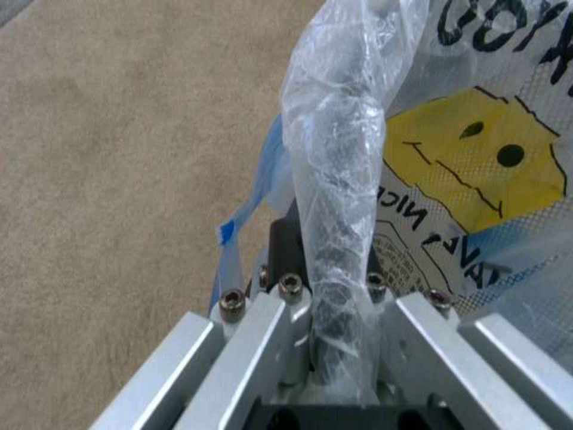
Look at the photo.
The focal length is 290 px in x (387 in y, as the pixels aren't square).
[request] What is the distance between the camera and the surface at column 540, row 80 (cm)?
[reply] Approx. 15.6 cm
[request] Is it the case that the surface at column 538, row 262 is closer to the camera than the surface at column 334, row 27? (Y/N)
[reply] N
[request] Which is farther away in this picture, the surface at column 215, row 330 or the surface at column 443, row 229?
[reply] The surface at column 443, row 229
